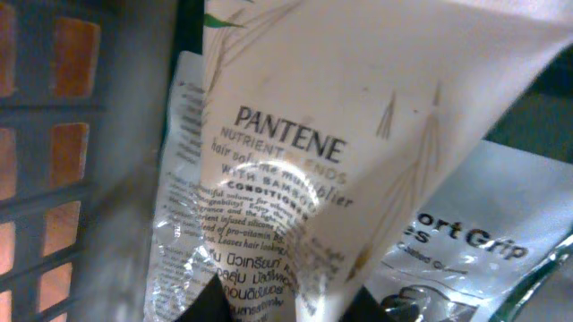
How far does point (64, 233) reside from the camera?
129 millimetres

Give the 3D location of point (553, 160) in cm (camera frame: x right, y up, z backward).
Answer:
(6.7, 0.0, -7.2)

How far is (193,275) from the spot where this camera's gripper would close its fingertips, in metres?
0.04

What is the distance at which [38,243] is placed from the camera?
0.395 ft

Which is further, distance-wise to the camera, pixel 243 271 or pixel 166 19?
pixel 166 19

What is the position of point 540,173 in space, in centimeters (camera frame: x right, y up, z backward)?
(6.4, -0.3, -7.3)

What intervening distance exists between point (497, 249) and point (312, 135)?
6.3 centimetres

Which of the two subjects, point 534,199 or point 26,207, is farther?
point 26,207

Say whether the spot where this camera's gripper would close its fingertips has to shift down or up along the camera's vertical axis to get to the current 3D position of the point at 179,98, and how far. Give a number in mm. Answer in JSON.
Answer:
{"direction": "up", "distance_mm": 55}

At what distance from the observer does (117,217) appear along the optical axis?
0.459 feet

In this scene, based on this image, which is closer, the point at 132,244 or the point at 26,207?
the point at 26,207

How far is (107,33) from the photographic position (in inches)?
4.13

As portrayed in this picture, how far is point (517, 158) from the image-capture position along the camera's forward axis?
0.240 feet

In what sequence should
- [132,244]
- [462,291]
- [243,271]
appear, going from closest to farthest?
[243,271] < [462,291] < [132,244]

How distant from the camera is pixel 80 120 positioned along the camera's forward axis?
111mm

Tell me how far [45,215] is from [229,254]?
0.10m

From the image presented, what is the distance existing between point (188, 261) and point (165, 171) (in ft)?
0.13

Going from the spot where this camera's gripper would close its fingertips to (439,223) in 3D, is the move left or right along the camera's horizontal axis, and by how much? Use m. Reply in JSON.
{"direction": "right", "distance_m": 0.044}

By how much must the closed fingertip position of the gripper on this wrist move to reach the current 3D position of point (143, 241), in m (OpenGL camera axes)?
(-0.069, -0.005, -0.045)

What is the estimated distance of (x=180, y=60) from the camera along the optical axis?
0.315 ft

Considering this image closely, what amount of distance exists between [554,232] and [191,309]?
95 mm

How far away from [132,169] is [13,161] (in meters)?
0.04

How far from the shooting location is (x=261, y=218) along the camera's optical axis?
6.9 cm

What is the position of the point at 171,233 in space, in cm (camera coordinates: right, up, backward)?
(-4.6, -2.9, -11.6)

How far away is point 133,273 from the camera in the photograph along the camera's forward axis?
15.1 cm

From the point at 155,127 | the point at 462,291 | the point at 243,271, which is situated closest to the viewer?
the point at 243,271

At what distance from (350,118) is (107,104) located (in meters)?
0.10
